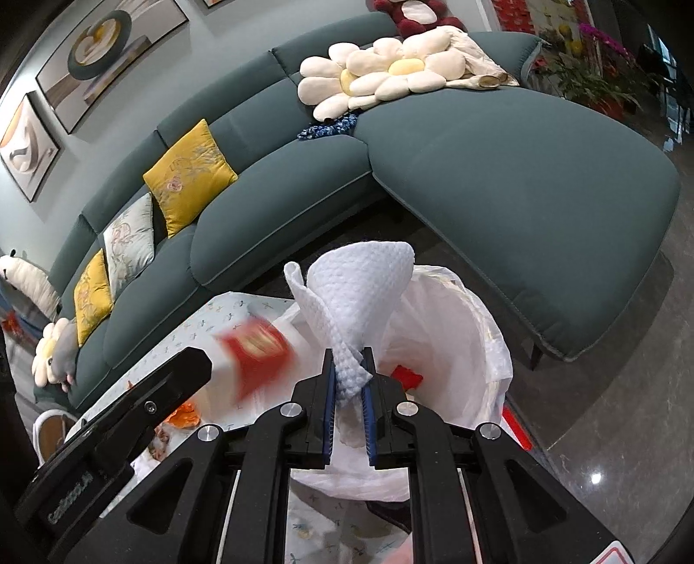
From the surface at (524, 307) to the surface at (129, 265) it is 140.2 centimetres.
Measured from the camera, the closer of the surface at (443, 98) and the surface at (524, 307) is the surface at (524, 307).
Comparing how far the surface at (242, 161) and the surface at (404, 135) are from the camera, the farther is the surface at (242, 161).
